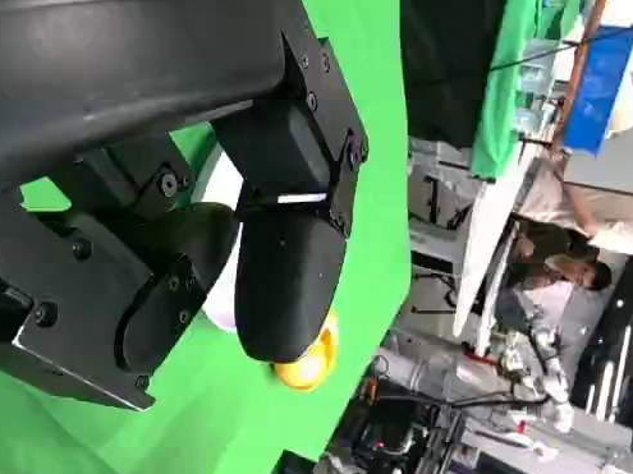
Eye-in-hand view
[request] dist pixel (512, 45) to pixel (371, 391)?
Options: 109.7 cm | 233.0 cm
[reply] 233.0 cm
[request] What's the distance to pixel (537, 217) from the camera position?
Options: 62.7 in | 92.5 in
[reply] 92.5 in
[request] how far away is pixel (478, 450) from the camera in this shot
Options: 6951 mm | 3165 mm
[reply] 3165 mm
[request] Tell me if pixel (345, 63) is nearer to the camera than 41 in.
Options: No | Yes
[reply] Yes
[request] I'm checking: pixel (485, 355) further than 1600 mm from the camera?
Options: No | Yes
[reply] Yes
